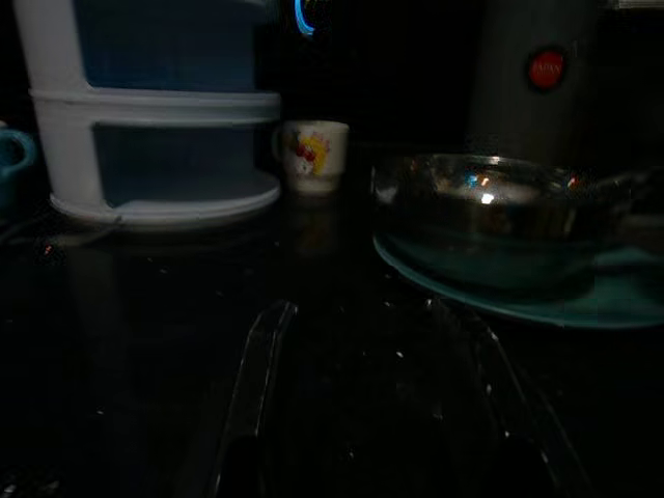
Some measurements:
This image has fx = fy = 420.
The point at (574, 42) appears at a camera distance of 454 millimeters.
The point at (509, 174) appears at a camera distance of 361 millimeters.
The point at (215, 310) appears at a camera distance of 265 millimeters.
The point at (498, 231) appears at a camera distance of 248 millimeters.
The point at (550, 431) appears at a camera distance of 67 millimeters.
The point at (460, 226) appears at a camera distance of 255 millimeters.
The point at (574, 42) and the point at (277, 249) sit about 387 millimeters from each other.
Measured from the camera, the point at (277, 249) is 362 millimeters away.
